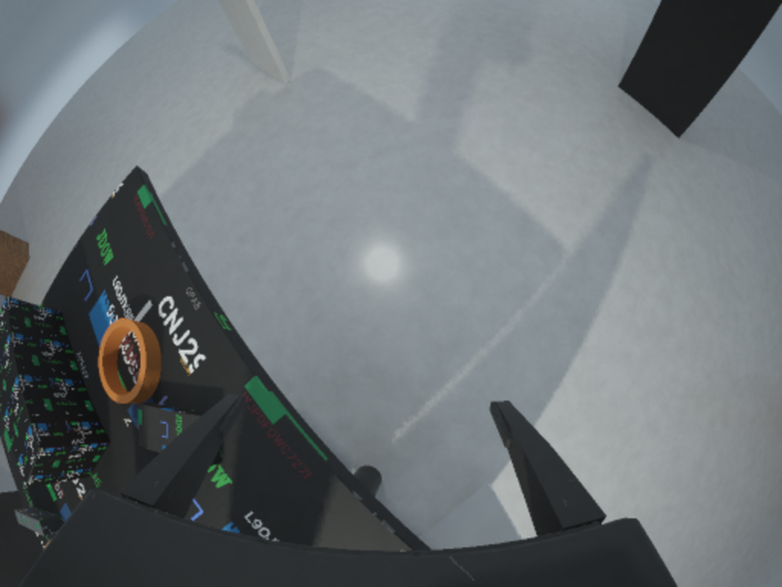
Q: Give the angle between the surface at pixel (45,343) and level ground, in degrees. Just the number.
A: 90
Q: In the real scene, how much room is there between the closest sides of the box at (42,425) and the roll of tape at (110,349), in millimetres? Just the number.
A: 65
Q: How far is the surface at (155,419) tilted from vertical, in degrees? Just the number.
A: 90
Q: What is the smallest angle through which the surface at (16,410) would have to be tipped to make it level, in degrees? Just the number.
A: 0
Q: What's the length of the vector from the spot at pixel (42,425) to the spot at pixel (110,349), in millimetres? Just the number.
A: 131
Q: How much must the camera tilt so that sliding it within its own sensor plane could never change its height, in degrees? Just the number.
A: 15
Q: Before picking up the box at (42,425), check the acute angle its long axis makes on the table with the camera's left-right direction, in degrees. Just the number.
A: 45
